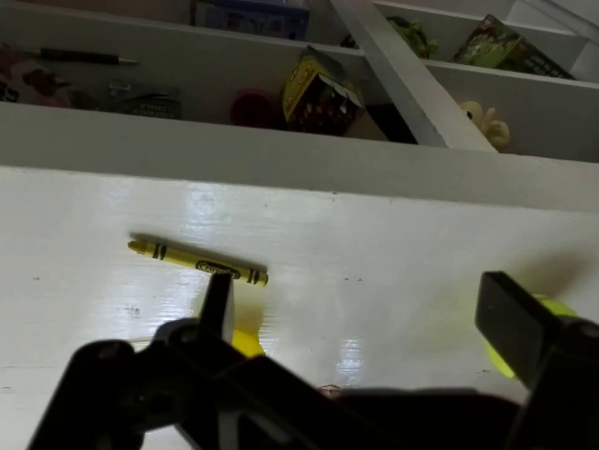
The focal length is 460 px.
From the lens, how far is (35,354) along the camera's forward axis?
0.317 m

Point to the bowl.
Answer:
(247, 342)

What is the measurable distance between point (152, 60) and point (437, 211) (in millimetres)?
435

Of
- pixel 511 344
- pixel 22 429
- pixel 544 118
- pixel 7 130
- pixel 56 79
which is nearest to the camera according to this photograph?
pixel 511 344

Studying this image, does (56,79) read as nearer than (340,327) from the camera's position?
No

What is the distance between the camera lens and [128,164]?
233 millimetres

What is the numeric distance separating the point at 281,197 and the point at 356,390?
9.55 inches

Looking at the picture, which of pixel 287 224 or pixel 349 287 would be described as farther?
pixel 349 287

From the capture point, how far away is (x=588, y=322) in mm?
123

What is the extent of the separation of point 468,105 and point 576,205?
0.409 m

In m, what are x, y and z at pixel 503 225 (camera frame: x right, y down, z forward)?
(0.125, 0.001, 0.290)

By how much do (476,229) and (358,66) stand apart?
38.6 centimetres

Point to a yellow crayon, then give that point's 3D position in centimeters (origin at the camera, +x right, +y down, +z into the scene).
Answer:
[196,262], at (-6.1, 2.2, 26.9)

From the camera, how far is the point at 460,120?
1.400 ft

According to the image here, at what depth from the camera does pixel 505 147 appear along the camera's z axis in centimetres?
69.3

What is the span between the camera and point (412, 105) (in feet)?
1.508

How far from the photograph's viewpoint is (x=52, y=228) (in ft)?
0.795

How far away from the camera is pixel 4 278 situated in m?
0.263

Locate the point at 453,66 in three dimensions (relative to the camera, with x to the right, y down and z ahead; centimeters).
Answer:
(21.3, -21.9, 65.0)
